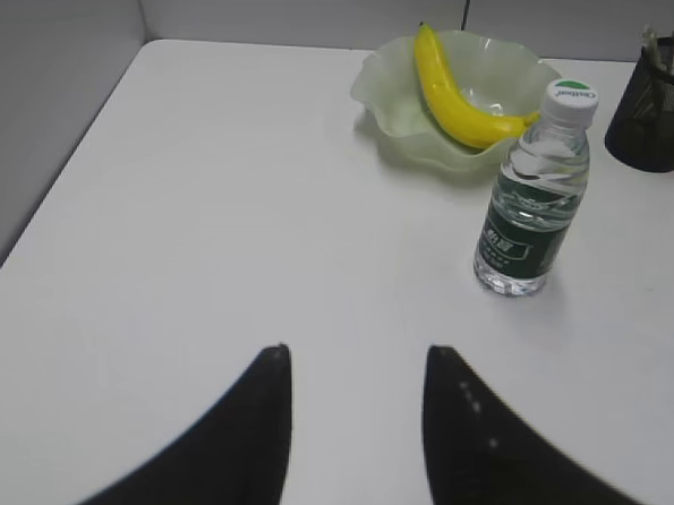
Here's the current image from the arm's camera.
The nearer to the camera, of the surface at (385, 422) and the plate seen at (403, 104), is the surface at (385, 422).
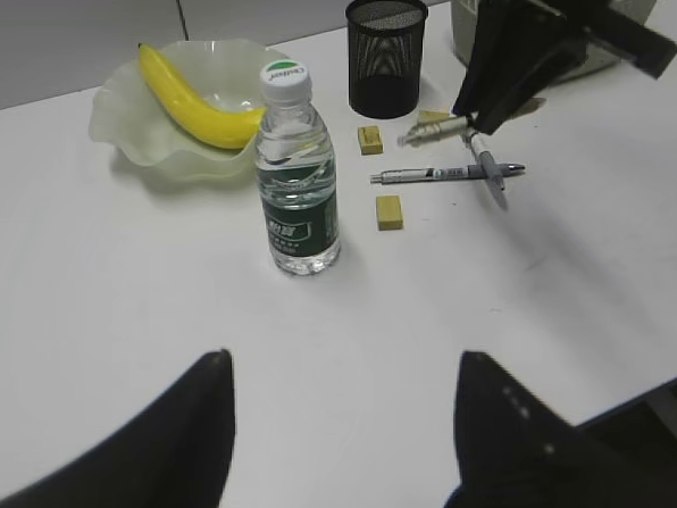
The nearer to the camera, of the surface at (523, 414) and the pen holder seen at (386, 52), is the surface at (523, 414).
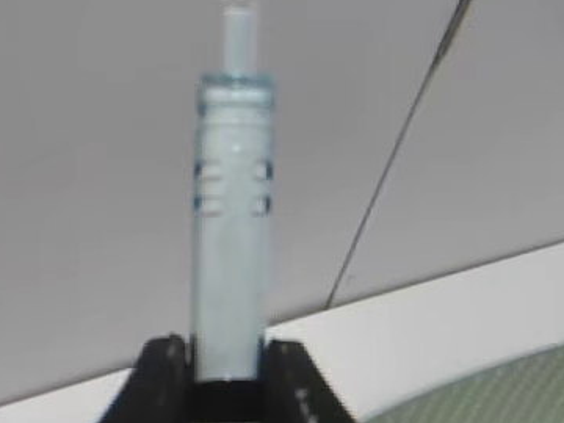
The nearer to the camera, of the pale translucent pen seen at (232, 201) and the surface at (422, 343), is the pale translucent pen seen at (232, 201).
